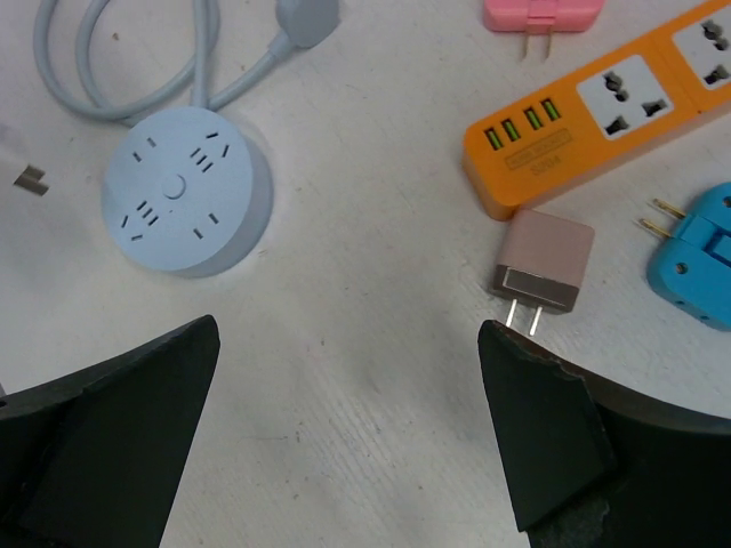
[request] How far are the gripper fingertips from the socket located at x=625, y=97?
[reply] Around 18.6 cm
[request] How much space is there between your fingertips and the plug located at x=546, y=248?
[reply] Around 12.4 cm
